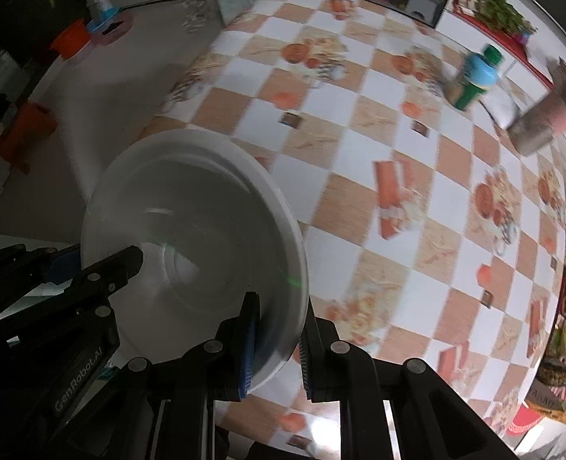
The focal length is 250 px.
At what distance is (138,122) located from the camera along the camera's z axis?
0.926 meters

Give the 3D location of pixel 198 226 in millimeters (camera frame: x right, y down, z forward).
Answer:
(-51, -2, 144)

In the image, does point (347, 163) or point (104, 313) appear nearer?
point (104, 313)

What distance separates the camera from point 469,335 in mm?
231

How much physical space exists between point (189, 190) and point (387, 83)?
32.6 cm

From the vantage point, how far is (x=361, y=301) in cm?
24.6

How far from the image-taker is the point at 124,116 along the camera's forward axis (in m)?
0.937

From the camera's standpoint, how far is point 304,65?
0.986ft

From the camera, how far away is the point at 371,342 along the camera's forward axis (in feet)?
0.778

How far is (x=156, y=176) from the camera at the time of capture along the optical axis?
0.118 metres

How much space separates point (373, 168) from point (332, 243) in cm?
10.2

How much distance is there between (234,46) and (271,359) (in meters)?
0.405

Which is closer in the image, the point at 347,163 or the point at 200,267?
the point at 200,267

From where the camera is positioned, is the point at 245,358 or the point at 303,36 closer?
the point at 245,358

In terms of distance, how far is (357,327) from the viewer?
241 mm

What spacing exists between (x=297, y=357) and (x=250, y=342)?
0.182 metres

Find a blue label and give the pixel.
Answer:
[476,77]

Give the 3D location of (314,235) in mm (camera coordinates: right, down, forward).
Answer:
(33, 6, 258)
